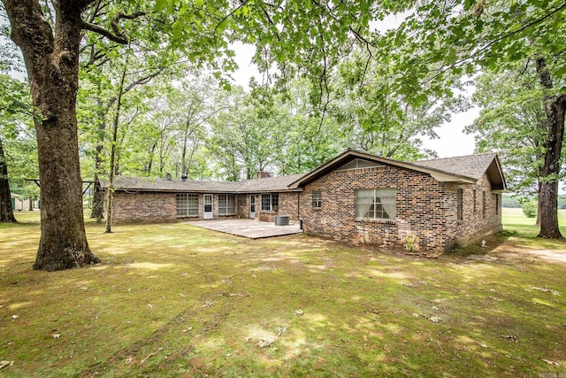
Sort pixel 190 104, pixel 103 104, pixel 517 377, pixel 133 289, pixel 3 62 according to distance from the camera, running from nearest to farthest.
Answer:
pixel 517 377 < pixel 133 289 < pixel 3 62 < pixel 103 104 < pixel 190 104

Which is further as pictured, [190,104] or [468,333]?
[190,104]

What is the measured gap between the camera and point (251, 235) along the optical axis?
11.2 m

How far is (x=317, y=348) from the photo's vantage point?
2904mm

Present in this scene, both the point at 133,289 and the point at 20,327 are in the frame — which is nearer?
the point at 20,327

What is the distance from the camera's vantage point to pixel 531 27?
121 inches

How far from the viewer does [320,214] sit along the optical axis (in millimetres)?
11516

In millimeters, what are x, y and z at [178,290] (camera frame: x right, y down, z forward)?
(-2154, 2091, 4719)

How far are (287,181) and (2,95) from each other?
15585 millimetres

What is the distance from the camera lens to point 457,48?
362 cm

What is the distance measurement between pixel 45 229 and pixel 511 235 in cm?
2032

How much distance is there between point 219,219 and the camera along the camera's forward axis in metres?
20.5

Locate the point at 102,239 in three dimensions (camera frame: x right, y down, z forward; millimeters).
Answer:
(-8069, 2249, 10242)

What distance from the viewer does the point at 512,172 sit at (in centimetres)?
1667

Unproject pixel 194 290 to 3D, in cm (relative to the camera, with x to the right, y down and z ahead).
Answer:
(-183, 210, 473)

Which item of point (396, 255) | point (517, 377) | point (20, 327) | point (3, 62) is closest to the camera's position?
point (517, 377)

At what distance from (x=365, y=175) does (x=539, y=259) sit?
616 centimetres

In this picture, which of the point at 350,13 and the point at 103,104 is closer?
the point at 350,13

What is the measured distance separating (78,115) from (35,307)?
37.0ft

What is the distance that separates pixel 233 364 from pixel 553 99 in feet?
57.1

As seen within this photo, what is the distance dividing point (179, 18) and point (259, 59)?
6.21 feet

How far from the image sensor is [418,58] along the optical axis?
372 centimetres

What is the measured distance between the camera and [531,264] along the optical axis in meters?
7.07
